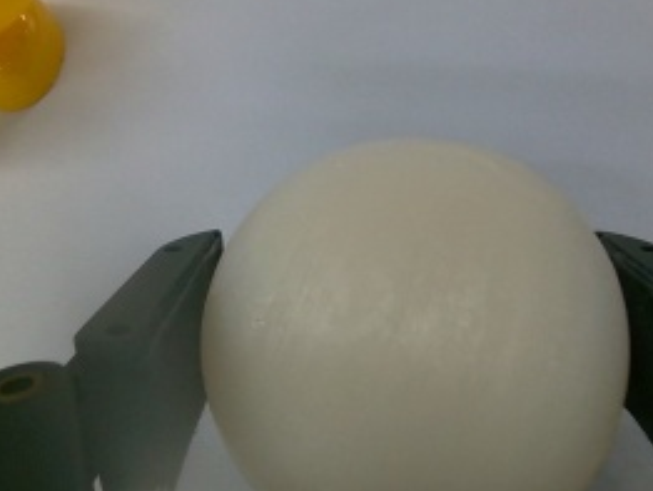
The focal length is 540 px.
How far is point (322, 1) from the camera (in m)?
0.198
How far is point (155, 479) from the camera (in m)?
0.069
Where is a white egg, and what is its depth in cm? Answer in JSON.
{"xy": [414, 357], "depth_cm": 7.0}
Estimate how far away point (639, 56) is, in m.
0.170
